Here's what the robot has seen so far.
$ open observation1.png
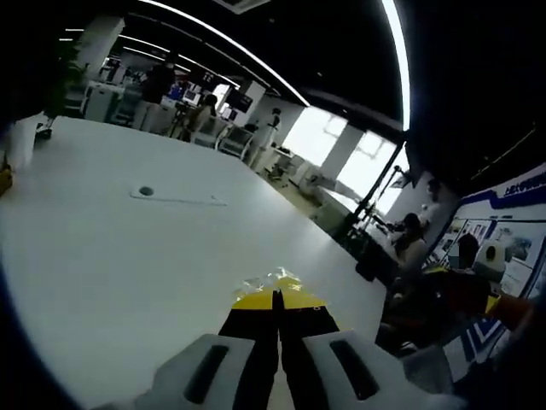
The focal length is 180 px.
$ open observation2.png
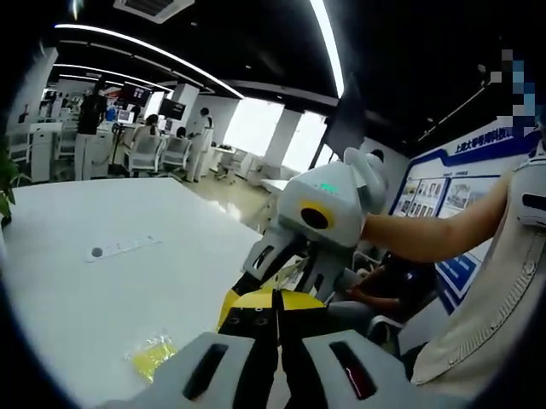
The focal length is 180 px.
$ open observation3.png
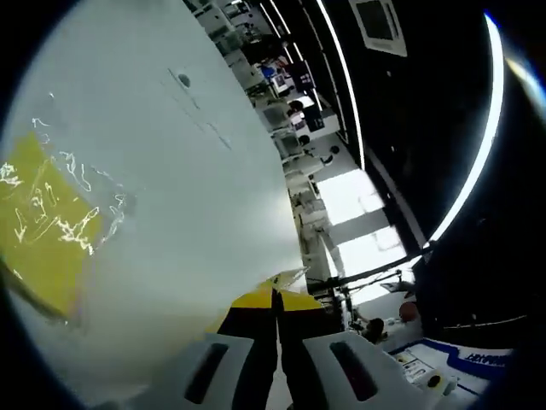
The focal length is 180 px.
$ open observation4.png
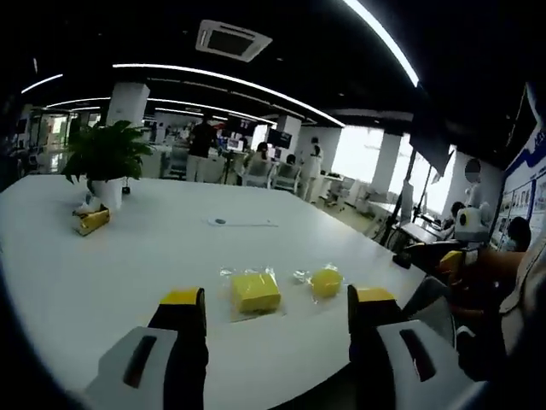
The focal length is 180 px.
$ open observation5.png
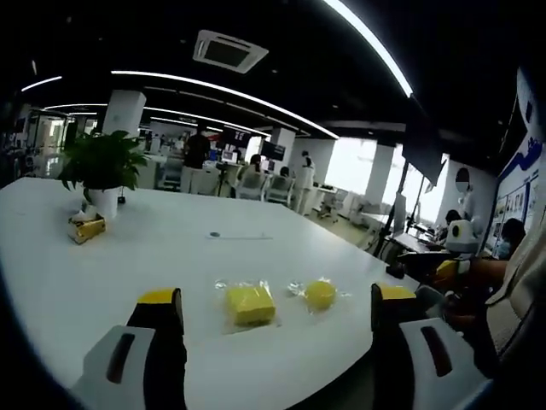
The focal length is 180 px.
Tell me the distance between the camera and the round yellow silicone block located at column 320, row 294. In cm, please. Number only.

40.1

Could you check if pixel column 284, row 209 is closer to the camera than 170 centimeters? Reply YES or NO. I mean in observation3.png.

YES.

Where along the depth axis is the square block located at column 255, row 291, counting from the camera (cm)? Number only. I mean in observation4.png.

31.8

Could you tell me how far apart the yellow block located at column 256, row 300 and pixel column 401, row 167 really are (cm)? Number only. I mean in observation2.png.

516.7

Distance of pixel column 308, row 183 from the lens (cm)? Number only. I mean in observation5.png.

397.9

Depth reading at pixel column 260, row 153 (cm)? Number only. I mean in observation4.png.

289.9

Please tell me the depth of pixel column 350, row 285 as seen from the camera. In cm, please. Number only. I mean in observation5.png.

52.3

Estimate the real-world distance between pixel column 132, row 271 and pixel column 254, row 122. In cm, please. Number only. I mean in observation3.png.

81.0

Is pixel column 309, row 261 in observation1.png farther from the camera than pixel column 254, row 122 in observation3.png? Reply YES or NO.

NO.

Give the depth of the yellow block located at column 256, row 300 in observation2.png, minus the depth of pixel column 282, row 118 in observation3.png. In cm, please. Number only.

-231.0

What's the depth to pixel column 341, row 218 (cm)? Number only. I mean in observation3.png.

514.6

